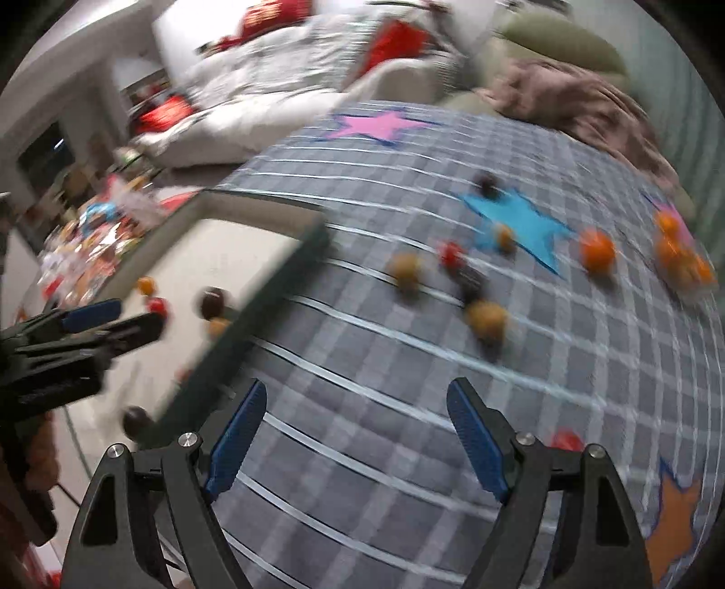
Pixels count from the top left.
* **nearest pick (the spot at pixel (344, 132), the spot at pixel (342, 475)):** spot at pixel (342, 475)
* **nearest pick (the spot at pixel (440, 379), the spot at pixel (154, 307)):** spot at pixel (440, 379)
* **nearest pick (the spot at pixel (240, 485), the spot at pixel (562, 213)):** spot at pixel (240, 485)
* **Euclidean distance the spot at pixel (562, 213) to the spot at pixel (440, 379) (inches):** 9.7
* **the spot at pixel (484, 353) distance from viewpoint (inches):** 6.5
